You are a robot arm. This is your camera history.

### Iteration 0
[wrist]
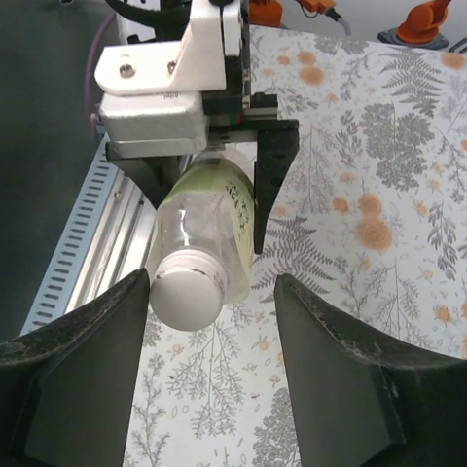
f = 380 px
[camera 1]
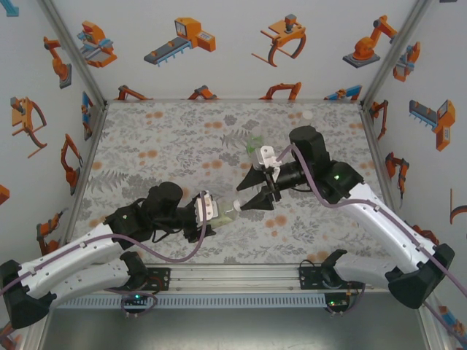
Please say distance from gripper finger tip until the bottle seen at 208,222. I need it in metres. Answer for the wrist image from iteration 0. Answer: roughly 0.035 meters

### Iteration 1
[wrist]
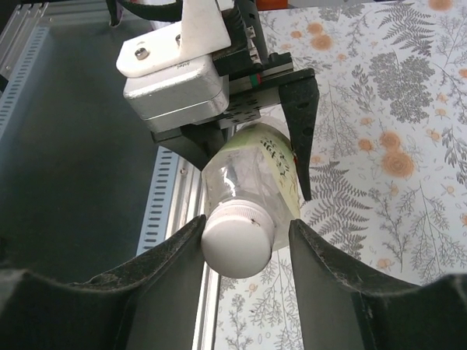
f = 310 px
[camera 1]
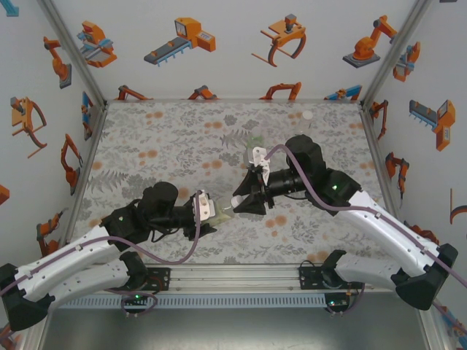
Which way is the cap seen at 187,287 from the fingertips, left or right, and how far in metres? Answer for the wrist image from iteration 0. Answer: left by 0.009 meters

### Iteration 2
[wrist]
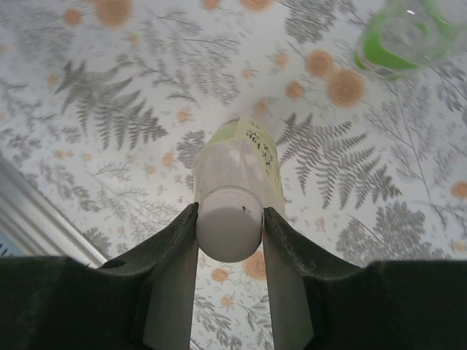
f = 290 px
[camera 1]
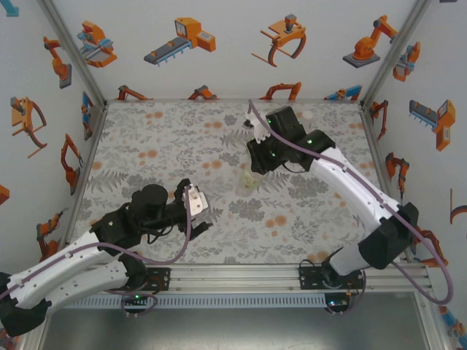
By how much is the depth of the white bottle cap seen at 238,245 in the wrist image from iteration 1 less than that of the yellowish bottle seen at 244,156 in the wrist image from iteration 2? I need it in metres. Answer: 0.044 meters
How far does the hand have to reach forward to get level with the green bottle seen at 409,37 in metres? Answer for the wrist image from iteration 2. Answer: roughly 0.137 meters
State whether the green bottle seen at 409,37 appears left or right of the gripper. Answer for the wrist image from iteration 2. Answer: right
